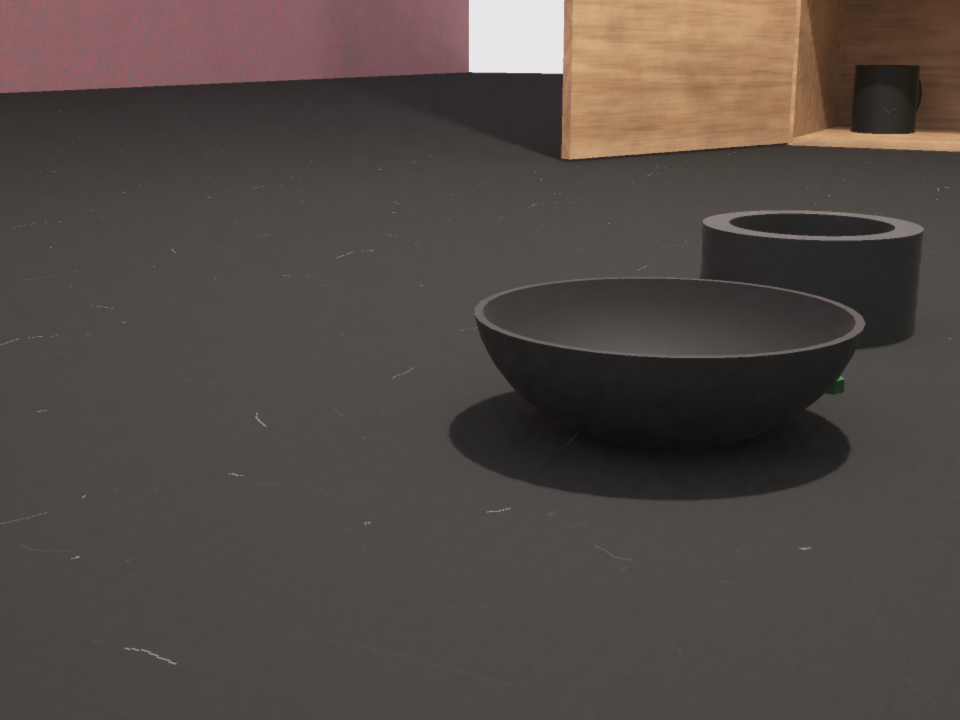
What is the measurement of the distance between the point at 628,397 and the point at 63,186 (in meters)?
0.914

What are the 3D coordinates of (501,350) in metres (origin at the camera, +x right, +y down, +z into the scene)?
(0.007, -0.003, 0.412)

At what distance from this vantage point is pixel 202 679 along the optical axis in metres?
0.270

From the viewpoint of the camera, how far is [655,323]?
1.633ft

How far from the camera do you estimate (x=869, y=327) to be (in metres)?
0.562

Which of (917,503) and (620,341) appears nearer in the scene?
(917,503)

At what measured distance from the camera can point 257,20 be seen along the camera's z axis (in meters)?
4.089

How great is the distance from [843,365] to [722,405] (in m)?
0.050

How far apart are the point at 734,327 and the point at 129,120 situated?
182.4 cm

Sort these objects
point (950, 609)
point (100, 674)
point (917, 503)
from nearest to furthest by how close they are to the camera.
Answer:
point (100, 674), point (950, 609), point (917, 503)

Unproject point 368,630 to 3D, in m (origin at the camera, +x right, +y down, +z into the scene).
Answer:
(-0.026, 0.062, 0.292)

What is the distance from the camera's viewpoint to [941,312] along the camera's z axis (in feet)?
2.086

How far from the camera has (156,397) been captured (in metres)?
0.482

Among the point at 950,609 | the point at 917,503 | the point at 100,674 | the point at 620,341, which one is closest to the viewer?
the point at 100,674

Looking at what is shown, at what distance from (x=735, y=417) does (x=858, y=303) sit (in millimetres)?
192

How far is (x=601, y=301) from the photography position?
1.633 feet

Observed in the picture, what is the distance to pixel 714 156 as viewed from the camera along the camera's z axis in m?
1.489

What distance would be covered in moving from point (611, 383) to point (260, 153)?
1200 mm

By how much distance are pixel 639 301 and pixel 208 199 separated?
0.660m

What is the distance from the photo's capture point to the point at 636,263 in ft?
2.539

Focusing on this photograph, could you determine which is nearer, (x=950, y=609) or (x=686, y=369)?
(x=950, y=609)

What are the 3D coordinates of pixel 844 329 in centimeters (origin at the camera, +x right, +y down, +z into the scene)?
(12.6, -1.1, 43.8)
